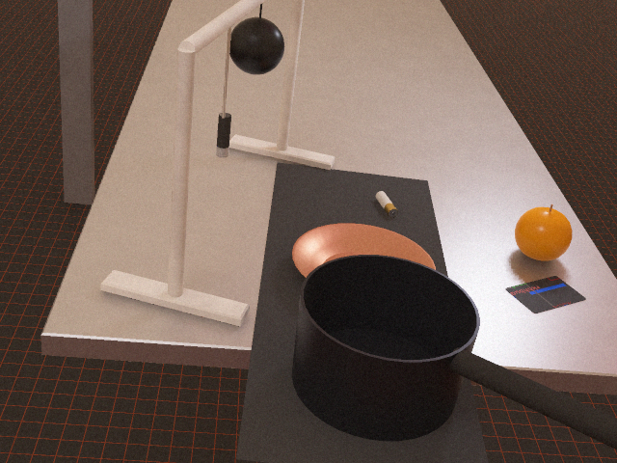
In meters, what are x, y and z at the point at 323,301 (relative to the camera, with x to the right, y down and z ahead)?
(0.015, 0.071, 0.846)

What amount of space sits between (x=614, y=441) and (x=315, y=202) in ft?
1.931

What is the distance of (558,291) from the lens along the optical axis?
1010 millimetres

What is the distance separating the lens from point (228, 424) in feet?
5.414

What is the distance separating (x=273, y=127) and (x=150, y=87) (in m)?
0.244

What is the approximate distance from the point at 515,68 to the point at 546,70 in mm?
156

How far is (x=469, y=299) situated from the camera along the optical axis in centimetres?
79.9

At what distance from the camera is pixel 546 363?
34.84 inches

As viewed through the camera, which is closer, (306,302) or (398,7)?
(306,302)

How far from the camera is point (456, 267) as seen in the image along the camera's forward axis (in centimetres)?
103.1

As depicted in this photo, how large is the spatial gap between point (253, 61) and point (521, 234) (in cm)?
40.1

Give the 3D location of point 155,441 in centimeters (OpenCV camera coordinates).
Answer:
(-29.3, 40.3, 158.9)

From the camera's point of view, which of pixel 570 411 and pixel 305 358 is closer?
pixel 570 411

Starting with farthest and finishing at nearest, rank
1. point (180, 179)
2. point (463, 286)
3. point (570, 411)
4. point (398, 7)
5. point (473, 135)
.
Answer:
point (398, 7), point (473, 135), point (463, 286), point (180, 179), point (570, 411)

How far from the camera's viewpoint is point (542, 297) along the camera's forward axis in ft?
3.261

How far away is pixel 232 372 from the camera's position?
178.6 cm

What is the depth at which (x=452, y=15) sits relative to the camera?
178.64 inches
